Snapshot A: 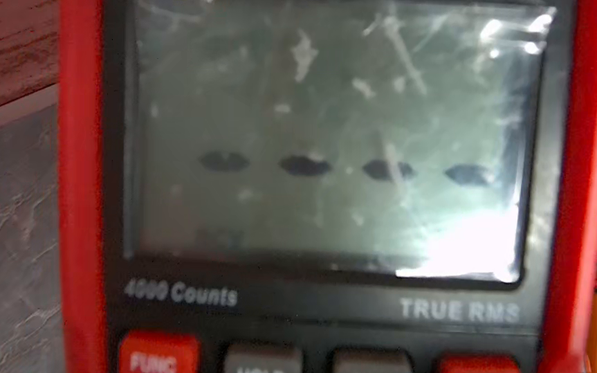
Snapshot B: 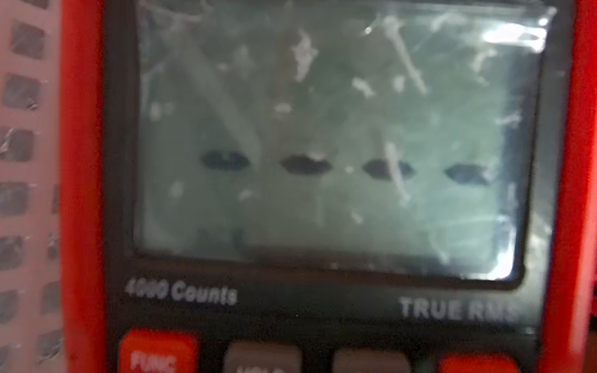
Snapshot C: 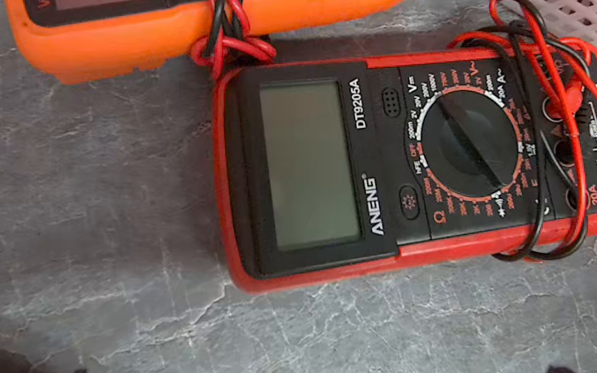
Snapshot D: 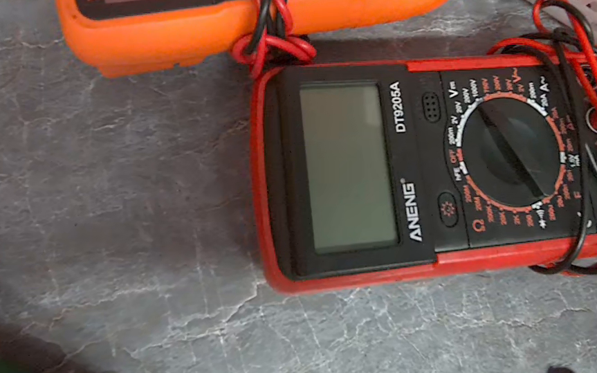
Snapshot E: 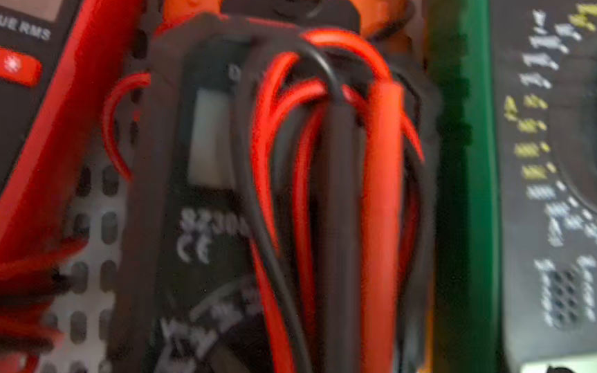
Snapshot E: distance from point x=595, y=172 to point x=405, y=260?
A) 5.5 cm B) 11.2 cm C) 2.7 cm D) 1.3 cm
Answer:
A
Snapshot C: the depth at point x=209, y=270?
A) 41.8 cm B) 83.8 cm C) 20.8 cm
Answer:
C
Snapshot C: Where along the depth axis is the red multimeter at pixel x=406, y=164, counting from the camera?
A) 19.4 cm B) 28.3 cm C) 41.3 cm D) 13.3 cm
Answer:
A
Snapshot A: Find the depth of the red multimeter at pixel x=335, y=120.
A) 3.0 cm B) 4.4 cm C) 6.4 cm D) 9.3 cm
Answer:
C
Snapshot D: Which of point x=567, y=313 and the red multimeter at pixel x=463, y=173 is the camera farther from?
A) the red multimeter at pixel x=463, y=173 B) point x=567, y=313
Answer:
B
